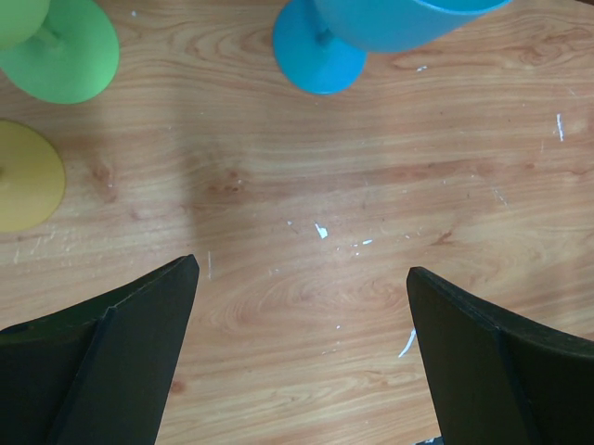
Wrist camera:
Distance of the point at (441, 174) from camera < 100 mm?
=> no
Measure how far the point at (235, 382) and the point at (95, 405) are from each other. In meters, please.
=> 0.241 m
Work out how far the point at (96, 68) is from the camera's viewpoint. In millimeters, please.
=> 244 mm
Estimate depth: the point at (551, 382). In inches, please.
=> 2.5 in
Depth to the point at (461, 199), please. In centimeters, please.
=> 32.8 cm
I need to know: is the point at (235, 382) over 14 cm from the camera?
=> yes
